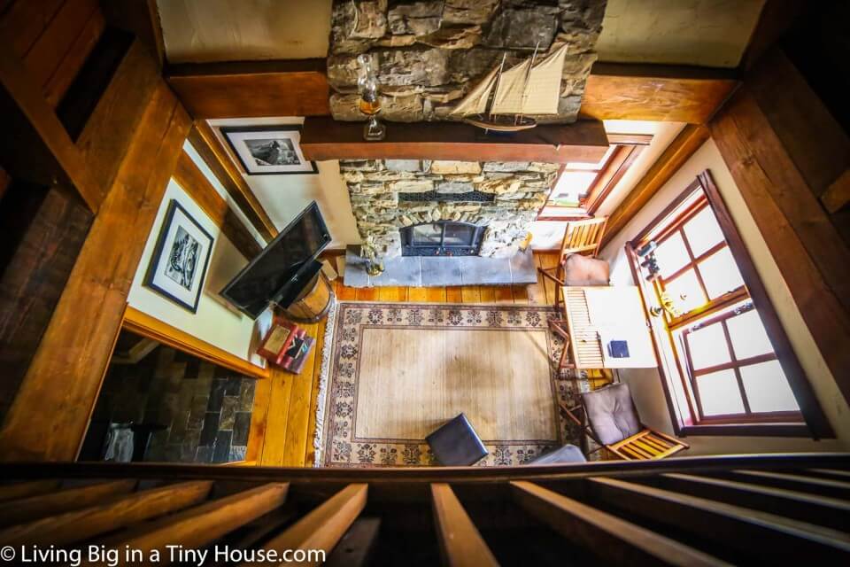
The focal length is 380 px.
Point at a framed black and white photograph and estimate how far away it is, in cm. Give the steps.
Pixel: (180, 258)
Edge pixels: (178, 303), (179, 203)
Size in pixels = sqrt((179 - 178)^2 + (303 - 203)^2) = 100 px
Real size ≈ 50.0 cm
Distance = focal length * real size / size in pixels = 380 * 50.0 / 100 = 190.0 cm
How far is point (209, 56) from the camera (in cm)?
159.9
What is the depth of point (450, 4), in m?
1.40
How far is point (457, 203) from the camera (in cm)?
250.6
